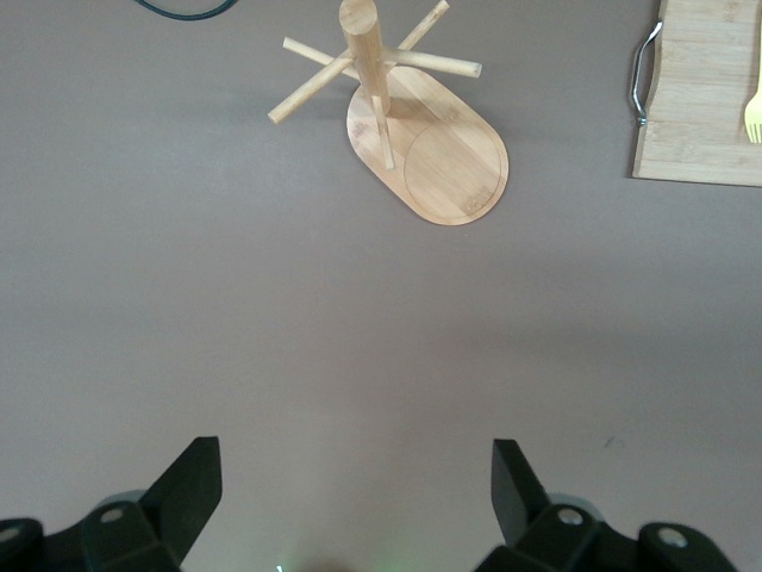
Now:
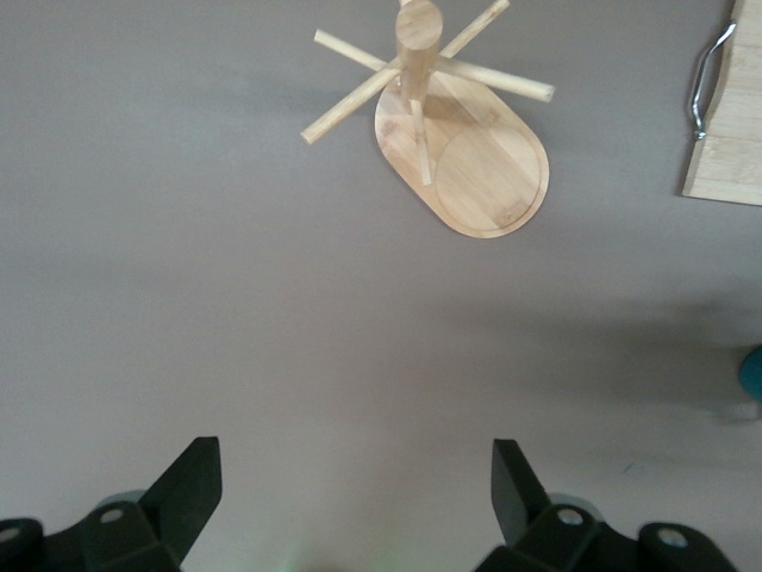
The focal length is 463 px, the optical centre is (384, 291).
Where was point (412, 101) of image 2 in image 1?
[374, 97]
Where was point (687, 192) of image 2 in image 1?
[636, 173]
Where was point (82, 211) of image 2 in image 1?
[83, 220]
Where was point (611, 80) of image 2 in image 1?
[558, 76]
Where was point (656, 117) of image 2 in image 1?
[602, 107]
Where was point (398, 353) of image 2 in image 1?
[380, 339]
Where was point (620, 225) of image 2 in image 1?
[579, 208]
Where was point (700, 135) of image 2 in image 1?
[642, 121]
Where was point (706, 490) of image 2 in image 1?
[685, 460]
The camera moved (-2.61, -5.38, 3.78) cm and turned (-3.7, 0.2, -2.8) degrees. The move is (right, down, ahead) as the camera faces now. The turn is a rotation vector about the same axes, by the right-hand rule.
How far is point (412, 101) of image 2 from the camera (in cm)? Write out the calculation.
Match in image 1: (374, 97)
Lens distortion: small
Corrected for the turn = (374, 97) rotated by (3.7, -0.2, 2.8) degrees = (383, 61)
Disparity in y = 61 − 101 = -40 px
Pixels from centre = 61 − 291 = -230 px
Depth = (focal length × move down − pixels from centre × move ahead) ÷ disparity = (463 × (-5.38) − (-230) × 3.78) ÷ (-40) = (-2490.94 − (-869.4)) ÷ (-40) = -1621.54 ÷ (-40) = 40.5 cm
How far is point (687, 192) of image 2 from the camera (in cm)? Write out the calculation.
Match in image 1: (636, 173)
Lens distortion: small
Corrected for the turn = (636, 173) rotated by (3.7, -0.2, 2.8) degrees = (645, 154)
Disparity in x = 645 − 687 = -42 px
Pixels from centre = 645 − 384 = 261 px
Depth = (focal length × move right − pixels from centre × move ahead) ÷ disparity = (463 × (-2.61) − 261 × 3.78) ÷ (-42) = (-1208.43 − 986.58) ÷ (-42) = -2195.01 ÷ (-42) = 52.3 cm
